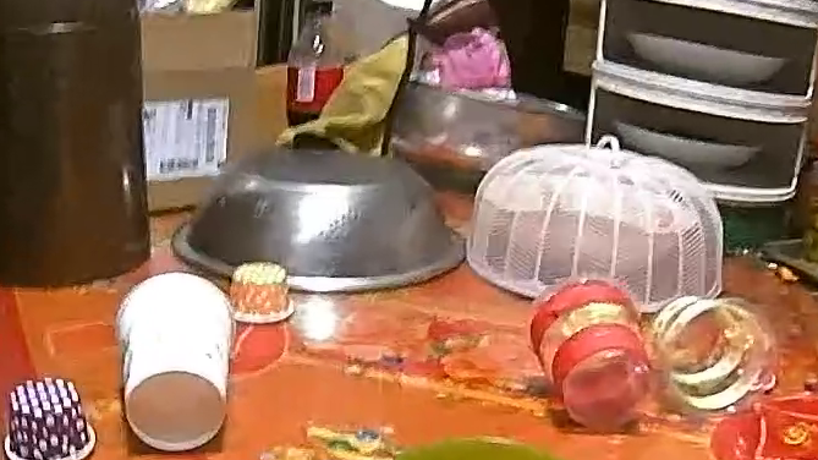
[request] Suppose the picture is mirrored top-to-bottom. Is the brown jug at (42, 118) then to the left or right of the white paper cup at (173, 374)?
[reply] Left.
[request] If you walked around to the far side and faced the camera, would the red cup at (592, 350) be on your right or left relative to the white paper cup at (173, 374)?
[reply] Left.
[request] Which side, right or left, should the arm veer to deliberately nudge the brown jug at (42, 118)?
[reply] Left.
